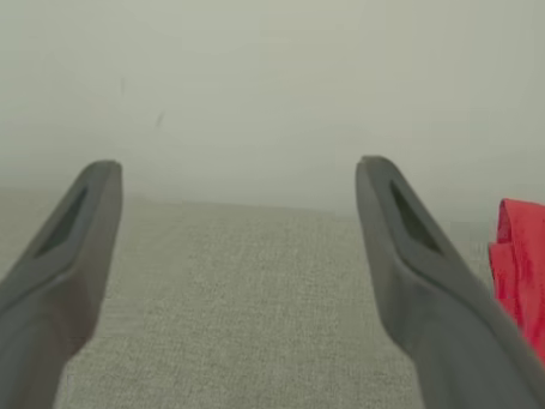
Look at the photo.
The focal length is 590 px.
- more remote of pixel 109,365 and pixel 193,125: Pixel 193,125
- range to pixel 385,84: 20.0 inches
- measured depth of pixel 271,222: 16.1 inches
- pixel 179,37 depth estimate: 20.1 inches
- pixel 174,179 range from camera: 22.9 inches
